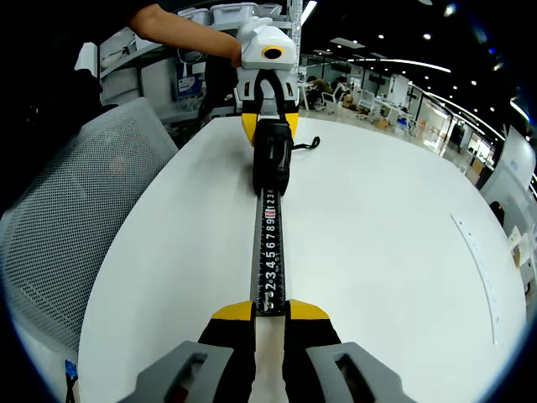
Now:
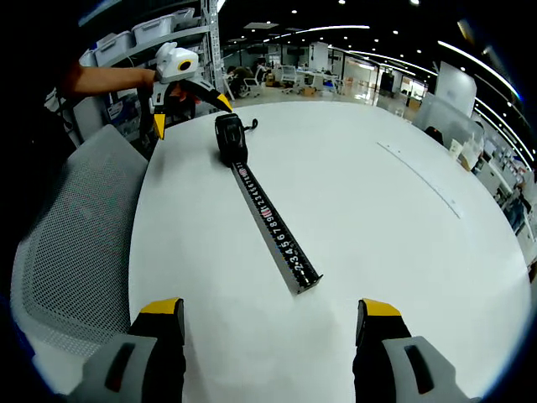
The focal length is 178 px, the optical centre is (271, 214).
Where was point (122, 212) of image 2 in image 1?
[121, 201]
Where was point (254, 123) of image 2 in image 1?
[315, 142]
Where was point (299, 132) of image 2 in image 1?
[366, 170]
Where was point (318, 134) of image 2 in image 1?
[388, 181]
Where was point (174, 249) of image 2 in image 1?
[138, 285]
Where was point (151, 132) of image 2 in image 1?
[210, 116]
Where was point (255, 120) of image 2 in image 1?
[317, 138]
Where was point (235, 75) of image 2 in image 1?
[314, 87]
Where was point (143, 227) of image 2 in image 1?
[126, 235]
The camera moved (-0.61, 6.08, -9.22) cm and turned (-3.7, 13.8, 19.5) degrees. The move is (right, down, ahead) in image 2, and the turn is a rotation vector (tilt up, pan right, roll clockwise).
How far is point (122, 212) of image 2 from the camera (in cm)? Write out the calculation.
Match in image 1: (121, 201)
Lens distortion: too large to triangulate
Depth by eye ~ 23.9 cm
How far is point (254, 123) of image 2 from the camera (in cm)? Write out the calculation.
Match in image 1: (315, 142)
Lens distortion: too large to triangulate
Depth by eye ~ 43.5 cm
